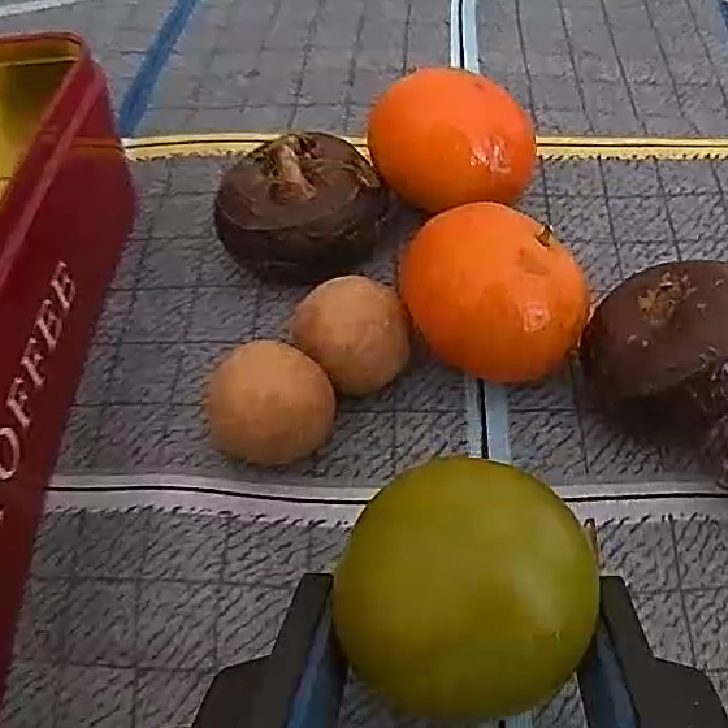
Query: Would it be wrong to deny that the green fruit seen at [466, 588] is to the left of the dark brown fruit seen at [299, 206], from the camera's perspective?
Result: no
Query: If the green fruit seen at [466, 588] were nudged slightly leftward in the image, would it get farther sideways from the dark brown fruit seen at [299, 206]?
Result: no
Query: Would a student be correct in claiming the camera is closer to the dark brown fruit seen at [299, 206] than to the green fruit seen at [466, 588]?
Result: no
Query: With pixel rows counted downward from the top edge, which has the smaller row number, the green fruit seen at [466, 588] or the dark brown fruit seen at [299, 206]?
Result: the dark brown fruit
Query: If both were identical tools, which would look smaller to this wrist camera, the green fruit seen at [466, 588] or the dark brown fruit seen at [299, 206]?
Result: the dark brown fruit
